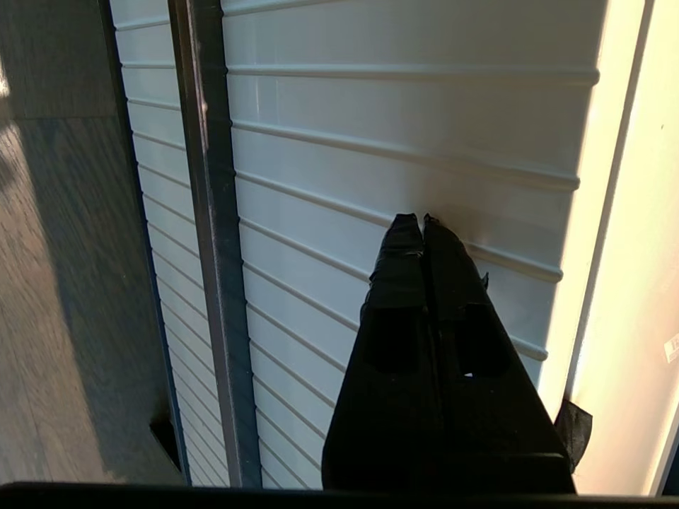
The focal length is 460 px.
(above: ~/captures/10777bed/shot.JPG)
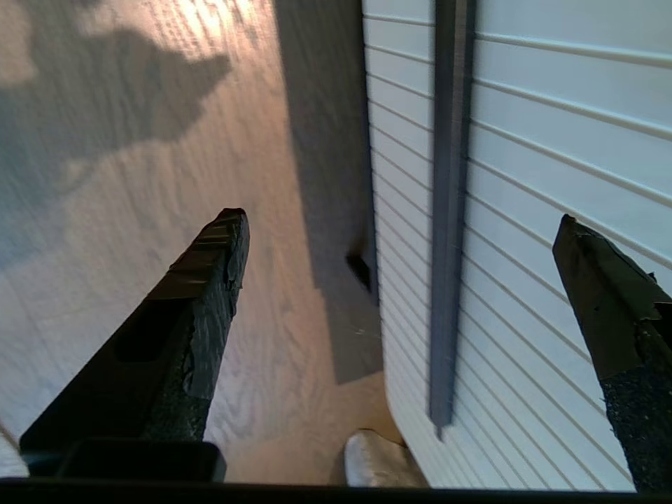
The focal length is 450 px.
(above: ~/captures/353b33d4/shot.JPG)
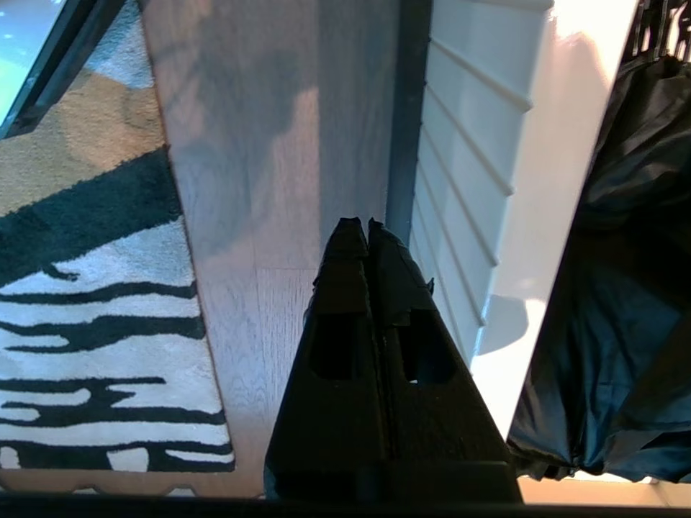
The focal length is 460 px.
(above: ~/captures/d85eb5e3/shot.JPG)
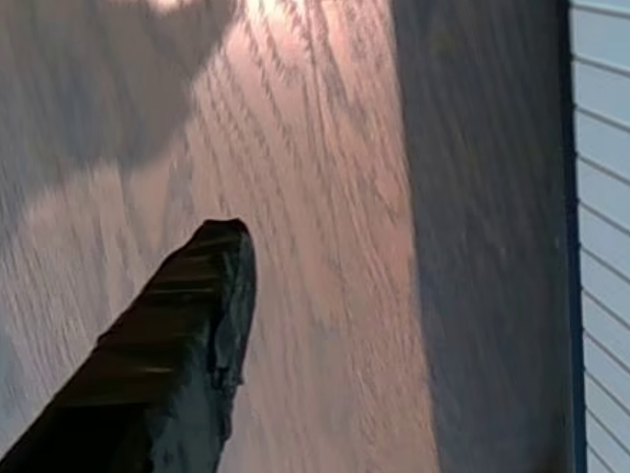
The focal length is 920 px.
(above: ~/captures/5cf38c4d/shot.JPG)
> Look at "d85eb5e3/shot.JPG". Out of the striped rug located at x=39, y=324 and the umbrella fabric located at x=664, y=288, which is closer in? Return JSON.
{"estimate": "umbrella fabric"}
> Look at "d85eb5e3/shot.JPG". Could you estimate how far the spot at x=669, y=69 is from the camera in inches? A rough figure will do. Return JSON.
{"estimate_in": 7}
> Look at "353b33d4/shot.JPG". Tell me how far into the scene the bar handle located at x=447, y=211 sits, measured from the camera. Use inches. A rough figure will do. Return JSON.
{"estimate_in": 11}
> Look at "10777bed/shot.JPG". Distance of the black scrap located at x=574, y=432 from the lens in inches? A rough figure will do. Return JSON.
{"estimate_in": 5}
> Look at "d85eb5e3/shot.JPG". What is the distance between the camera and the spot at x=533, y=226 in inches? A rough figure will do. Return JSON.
{"estimate_in": 5}
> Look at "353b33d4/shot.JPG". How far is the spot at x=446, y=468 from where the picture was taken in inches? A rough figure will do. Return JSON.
{"estimate_in": 16}
